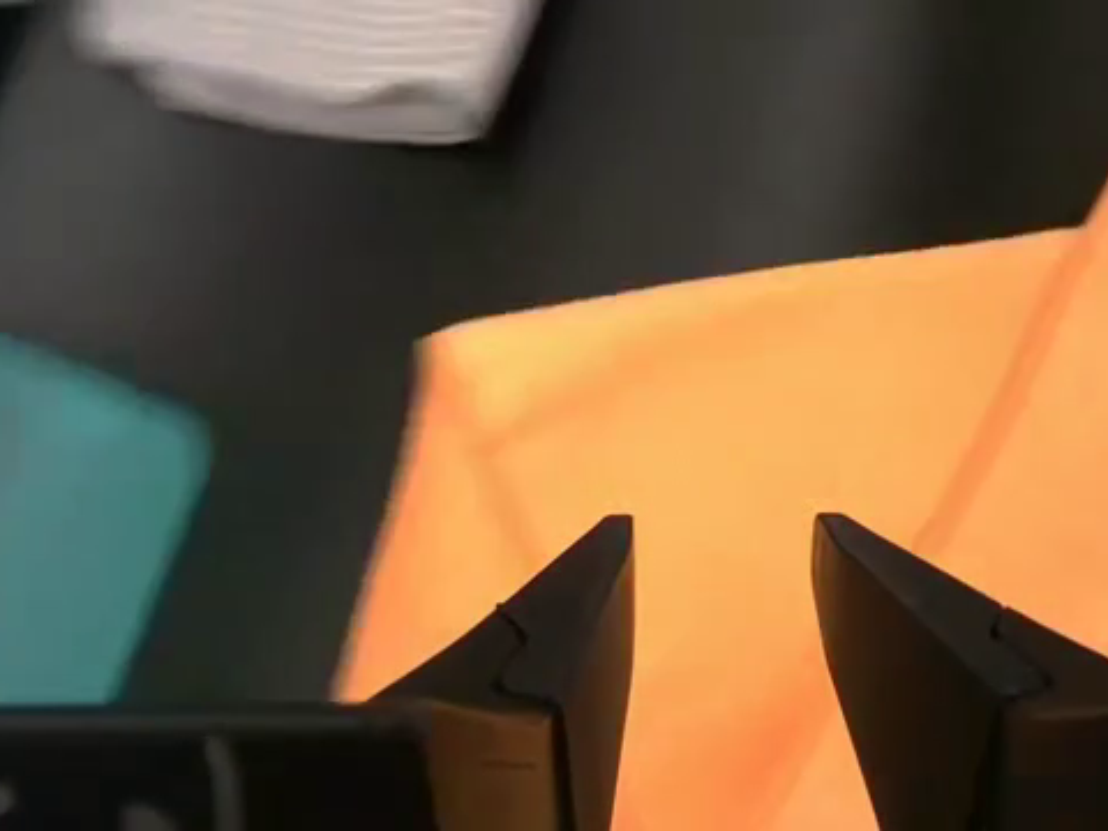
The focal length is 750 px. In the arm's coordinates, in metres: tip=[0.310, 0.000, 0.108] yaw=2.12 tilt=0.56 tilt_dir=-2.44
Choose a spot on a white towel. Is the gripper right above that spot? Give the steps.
White towel: pixel (372, 70)
Where the gripper would land: (734, 565)
Offset right in the image ≈ -0.118 m
Offset up in the image ≈ 0.166 m
Image right, in the arm's axes = (cos(yaw), sin(yaw)) = (cos(2.12), sin(2.12)) = (-0.522, 0.853)
Image up, in the arm's axes = (-sin(yaw), cos(yaw)) = (-0.853, -0.522)
Move = offset right × image right + offset up × image up = -0.118 × (-0.522, 0.853) + 0.166 × (-0.853, -0.522) = (-0.080, -0.187) m
New position = tip + move = (0.310, 0.000) + (-0.080, -0.187) = (0.230, -0.187) m
Distance to move = √((-0.080)² + (-0.187)²) = 0.203 m
Lined up (within 0.02 m)? 0.203 ≥ 0.02, so no
